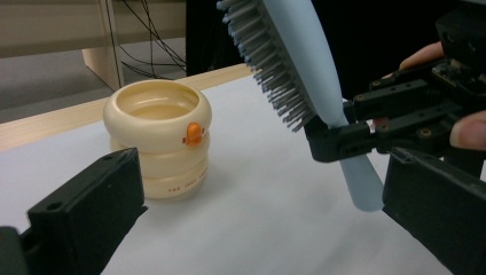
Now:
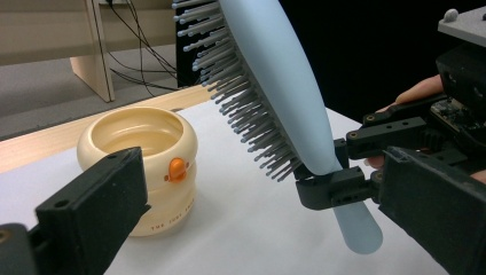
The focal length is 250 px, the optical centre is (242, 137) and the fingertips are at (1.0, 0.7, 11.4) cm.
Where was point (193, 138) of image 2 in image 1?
[208, 107]
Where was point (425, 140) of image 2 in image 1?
[426, 99]
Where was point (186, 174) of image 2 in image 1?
[201, 140]
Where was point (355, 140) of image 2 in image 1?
[362, 102]
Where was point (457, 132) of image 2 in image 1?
[454, 87]
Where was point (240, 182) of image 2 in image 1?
[250, 157]
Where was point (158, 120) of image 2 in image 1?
[175, 94]
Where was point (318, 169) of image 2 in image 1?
[328, 117]
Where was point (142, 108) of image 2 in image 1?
[161, 81]
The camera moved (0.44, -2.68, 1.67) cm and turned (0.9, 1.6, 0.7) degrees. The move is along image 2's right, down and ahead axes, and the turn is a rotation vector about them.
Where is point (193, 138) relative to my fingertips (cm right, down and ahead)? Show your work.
In image 1: (208, 107)
Lens distortion: small
Corrected for the turn = (208, 107) rotated by (-0.9, -1.6, -0.7) degrees = (201, 111)
Parallax in y = 111 - 138 = -27 px
Pixels from centre = 111 - 137 = -26 px
Depth = (focal length × move down - pixels from centre × move ahead) / parallax = (250 × (-2.68) - (-26) × 1.67) / (-27) = (-670 - (-43.42)) / (-27) = -626.58 / (-27) = 23.2 cm
Right of the camera = (x - centre x) × depth / focal length = (193 - 242) × 23.2 / 250 = -4.5 cm
Down from the camera = (y - centre y) × depth / focal length = (138 - 137) × 23.2 / 250 = 0.1 cm
From the fingertips = (right, down, depth) - fingertips = (-4.5, 0.1, 23.2) - (1.0, 0.7, 11.4) = (-5.5, -0.6, 11.8) cm
Would closing now pinch that exact spot? no
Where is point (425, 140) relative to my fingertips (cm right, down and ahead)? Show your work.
In image 1: (426, 99)
Lens distortion: small
Corrected for the turn = (426, 99) rotated by (-0.9, -1.6, -0.7) degrees = (415, 102)
Parallax in y = 102 - 140 = -38 px
Pixels from centre = 102 - 137 = -35 px
Depth = (focal length × move down - pixels from centre × move ahead) / parallax = (250 × (-2.68) - (-35) × 1.67) / (-38) = (-670 - (-58.45)) / (-38) = -611.55 / (-38) = 16.1 cm
Right of the camera = (x - centre x) × depth / focal length = (425 - 242) × 16.1 / 250 = 11.8 cm
Down from the camera = (y - centre y) × depth / focal length = (140 - 137) × 16.1 / 250 = 0.2 cm
From the fingertips = (right, down, depth) - fingertips = (11.8, 0.2, 16.1) - (1.0, 0.7, 11.4) = (10.8, -0.5, 4.7) cm
Would closing now pinch that exact spot? no
